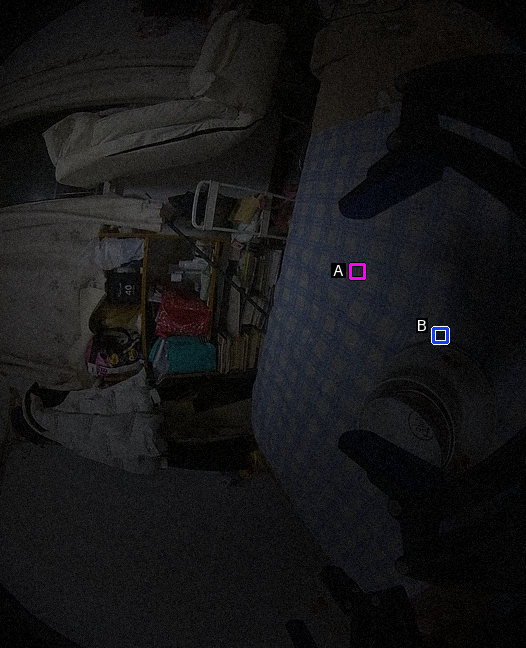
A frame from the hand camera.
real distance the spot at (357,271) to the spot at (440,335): 17.4 cm
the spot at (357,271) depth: 38.0 cm
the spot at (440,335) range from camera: 25.6 cm
